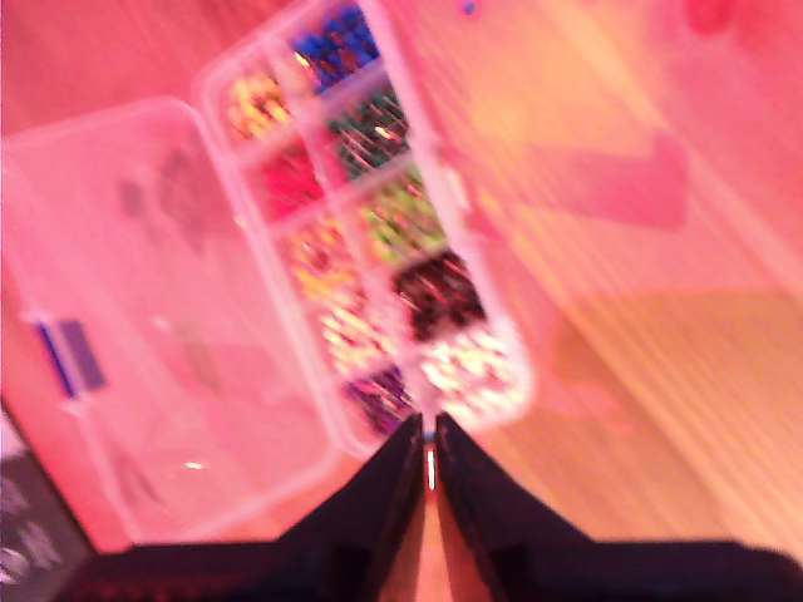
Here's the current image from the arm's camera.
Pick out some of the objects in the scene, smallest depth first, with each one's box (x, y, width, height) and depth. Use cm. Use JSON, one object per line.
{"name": "blue bead", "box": [344, 33, 19, 18], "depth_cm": 16.0}
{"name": "blue bead", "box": [301, 35, 21, 24], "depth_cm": 16.6}
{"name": "clear plastic compartment box", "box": [4, 1, 530, 541], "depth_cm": 20.4}

